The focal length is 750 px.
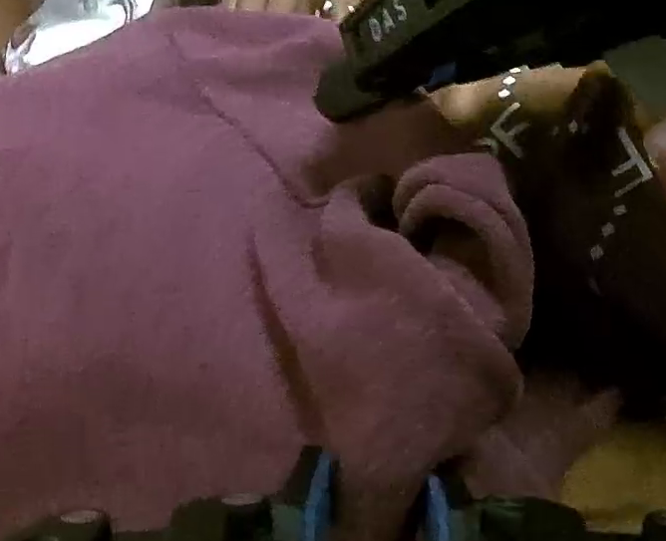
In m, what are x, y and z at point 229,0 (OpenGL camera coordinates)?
(-0.050, 0.128, -0.335)

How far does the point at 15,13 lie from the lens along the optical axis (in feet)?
1.655

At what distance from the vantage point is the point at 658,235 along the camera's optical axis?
225 mm

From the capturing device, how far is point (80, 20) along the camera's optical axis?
44.3 cm

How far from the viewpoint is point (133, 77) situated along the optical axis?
0.270 metres

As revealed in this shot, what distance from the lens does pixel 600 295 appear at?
0.234 metres

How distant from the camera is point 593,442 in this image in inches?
8.32

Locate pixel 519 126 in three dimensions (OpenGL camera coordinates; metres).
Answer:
(0.071, 0.056, -0.274)

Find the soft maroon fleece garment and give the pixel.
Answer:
[93, 238]

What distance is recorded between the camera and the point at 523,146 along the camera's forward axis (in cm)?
26.8

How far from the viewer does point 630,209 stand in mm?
236
